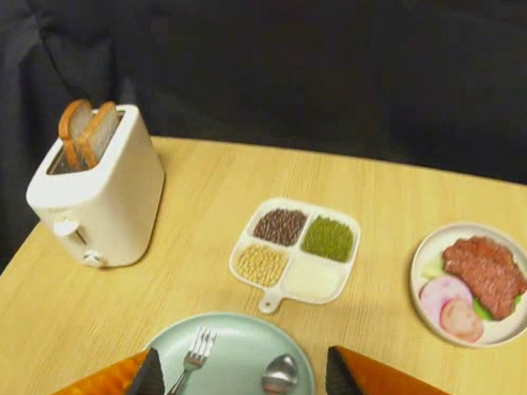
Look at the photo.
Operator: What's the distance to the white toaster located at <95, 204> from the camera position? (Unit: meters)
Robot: 0.380 m, roughly.
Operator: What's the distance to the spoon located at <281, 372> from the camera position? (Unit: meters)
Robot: 0.338 m, roughly.
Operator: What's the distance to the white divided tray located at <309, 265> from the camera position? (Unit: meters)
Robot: 0.455 m, roughly.
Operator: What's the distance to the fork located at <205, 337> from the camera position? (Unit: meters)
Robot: 0.395 m, roughly.
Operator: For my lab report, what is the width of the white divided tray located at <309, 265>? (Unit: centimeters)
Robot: Around 16.7 cm, I'd say.
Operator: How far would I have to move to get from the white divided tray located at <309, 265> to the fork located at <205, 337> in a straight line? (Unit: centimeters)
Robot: About 17.3 cm.
